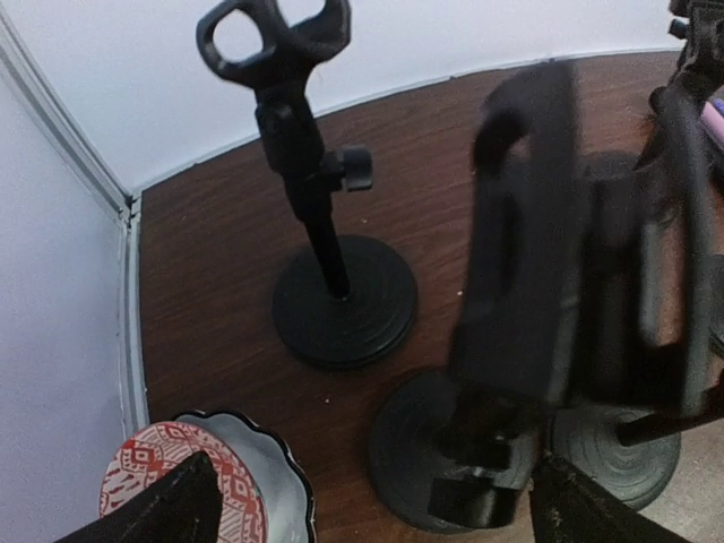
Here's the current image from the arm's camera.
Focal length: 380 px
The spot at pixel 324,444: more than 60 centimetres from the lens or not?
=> no
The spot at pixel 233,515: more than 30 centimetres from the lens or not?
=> no
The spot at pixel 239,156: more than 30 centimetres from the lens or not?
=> yes
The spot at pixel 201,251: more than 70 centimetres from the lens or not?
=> no
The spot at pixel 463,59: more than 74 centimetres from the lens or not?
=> no
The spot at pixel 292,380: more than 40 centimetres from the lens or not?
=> no
